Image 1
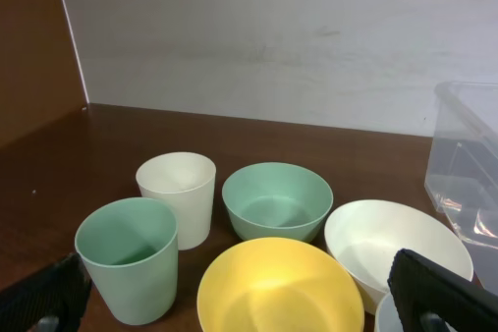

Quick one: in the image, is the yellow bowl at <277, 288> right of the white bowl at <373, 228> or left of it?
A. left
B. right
A.
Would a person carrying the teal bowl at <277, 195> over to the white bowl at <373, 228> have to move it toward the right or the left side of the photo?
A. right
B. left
A.
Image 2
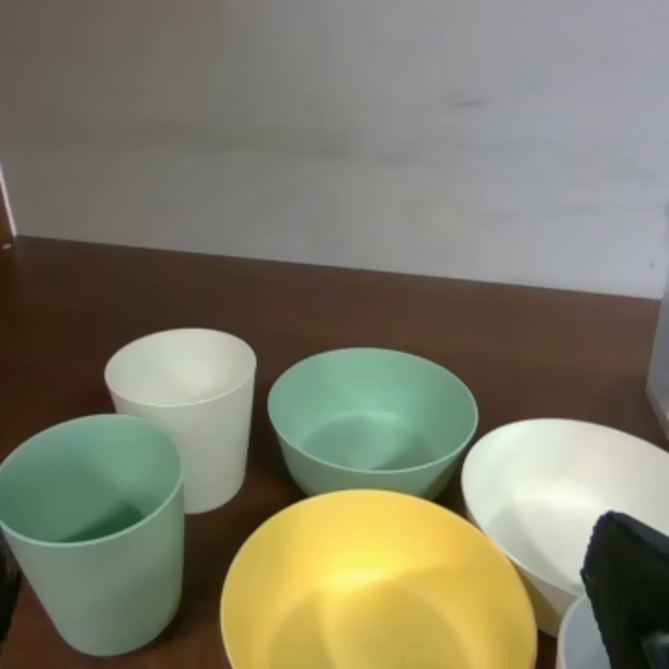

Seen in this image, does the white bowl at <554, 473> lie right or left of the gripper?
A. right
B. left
A.
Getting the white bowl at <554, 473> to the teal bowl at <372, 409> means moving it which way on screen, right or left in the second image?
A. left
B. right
A.
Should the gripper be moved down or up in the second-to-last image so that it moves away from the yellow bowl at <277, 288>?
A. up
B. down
A.
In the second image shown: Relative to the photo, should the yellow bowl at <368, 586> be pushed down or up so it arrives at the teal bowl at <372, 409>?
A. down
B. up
B.
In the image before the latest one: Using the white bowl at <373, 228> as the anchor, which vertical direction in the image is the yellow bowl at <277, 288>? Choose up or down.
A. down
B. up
A.
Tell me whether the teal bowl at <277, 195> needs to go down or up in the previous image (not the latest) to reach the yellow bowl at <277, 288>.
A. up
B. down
B.
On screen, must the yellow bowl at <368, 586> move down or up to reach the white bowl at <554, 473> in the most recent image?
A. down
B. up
B.
